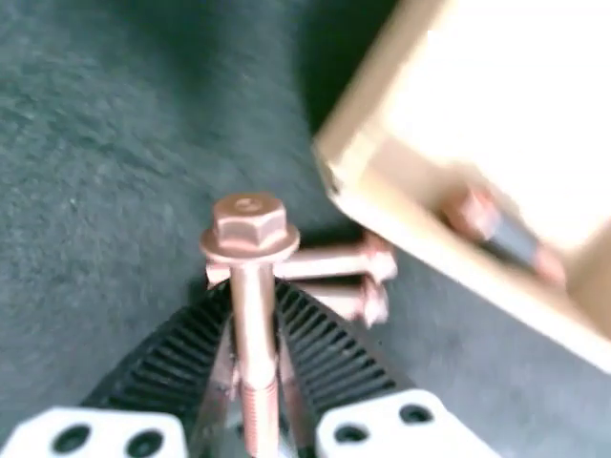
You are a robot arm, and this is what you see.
<question>Looking at this photo, what's the depth of the copper bolt at pixel (248, 285)?</question>
<answer>10.7 cm</answer>
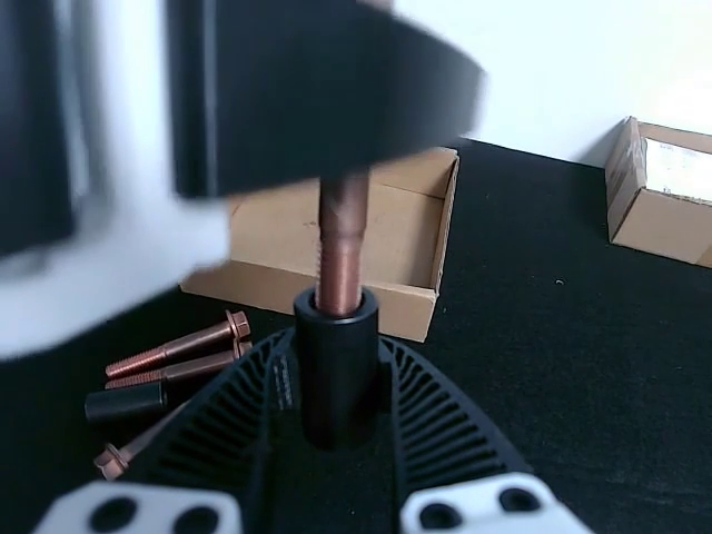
<question>Looking at this photo, what's the depth of the point at (536, 512)?</question>
<answer>7.5 cm</answer>
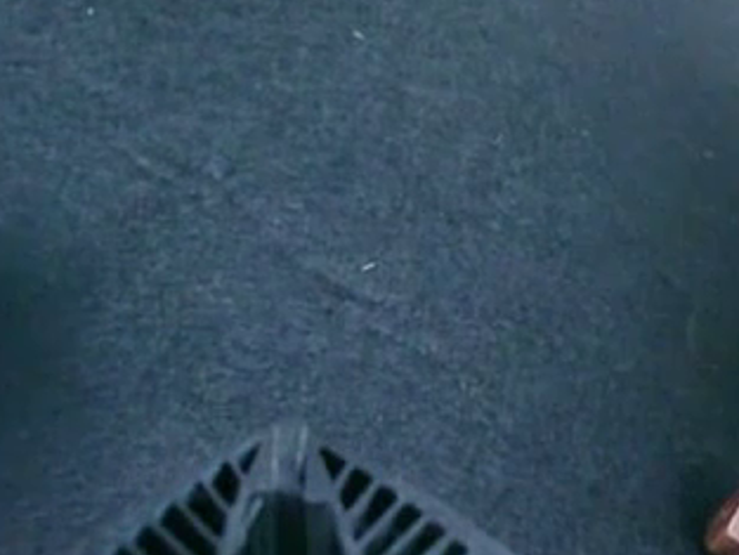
<question>Looking at this photo, what's the depth of the point at (249, 251)?</question>
<answer>20.4 cm</answer>
